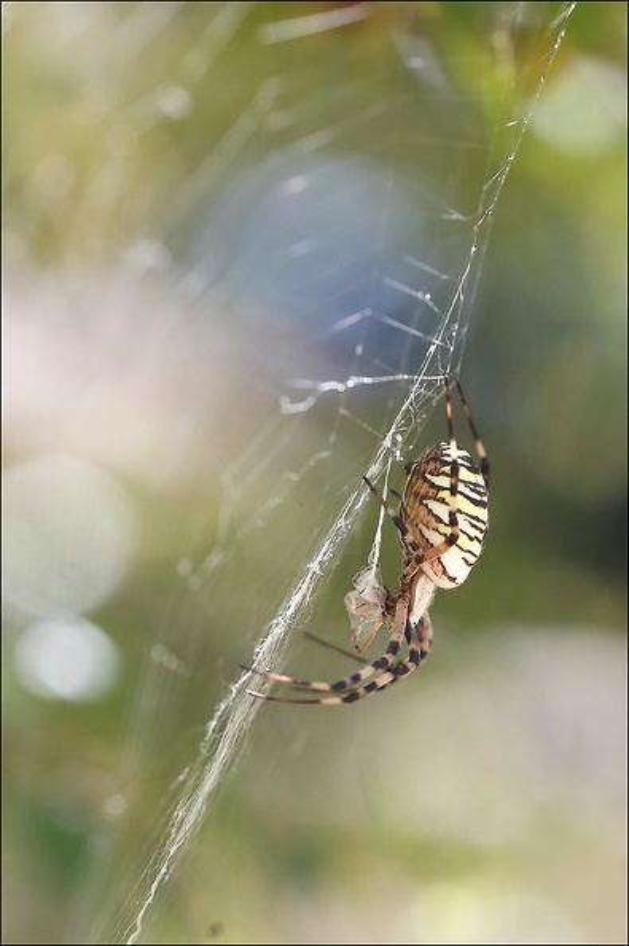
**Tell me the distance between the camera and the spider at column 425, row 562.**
Approx. 158 millimeters.

